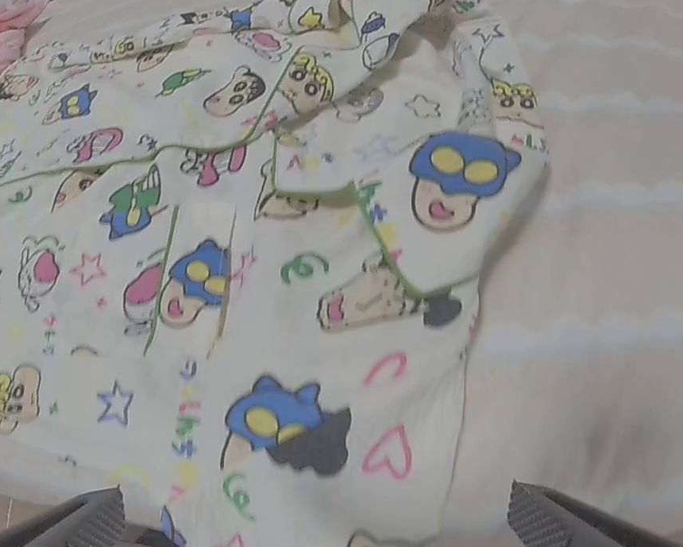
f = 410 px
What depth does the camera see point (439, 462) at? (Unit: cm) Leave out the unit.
16

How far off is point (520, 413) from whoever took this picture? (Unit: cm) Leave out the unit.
16

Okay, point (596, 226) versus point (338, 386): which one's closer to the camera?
point (338, 386)

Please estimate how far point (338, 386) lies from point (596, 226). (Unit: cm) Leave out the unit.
16

